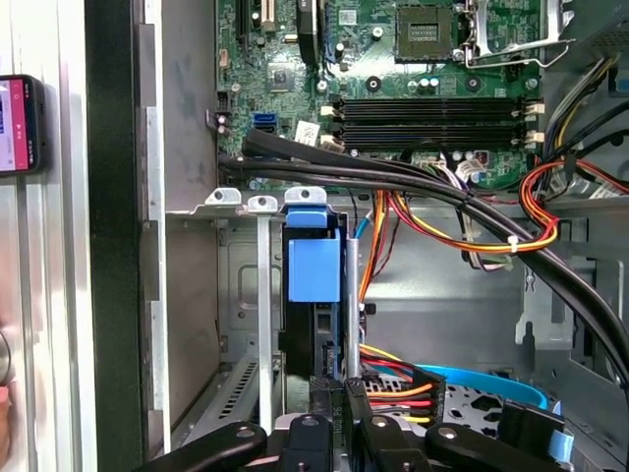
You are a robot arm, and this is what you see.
Please report the distance between the lens and the motherboard at x=432, y=59. -> It's 29.0 cm away.
For this image, determine the depth of the disk at x=314, y=270. -> Estimated at 16.1 cm.
What depth would a depth sensor at the camera report for the point at x=214, y=274? -> 31.0 cm, roughly.
Along the camera's optical axis, how much farther is the point at x=462, y=177 than the point at x=116, y=99? -> By about 13.5 cm.
distance from camera to the point at x=401, y=212? -> The camera is 23.9 cm from the point at x=401, y=212.
Please report the distance between the lens and the point at x=542, y=89. -> 29.7 cm.
Estimate depth: the point at x=380, y=153. -> Depth: 29.3 cm.
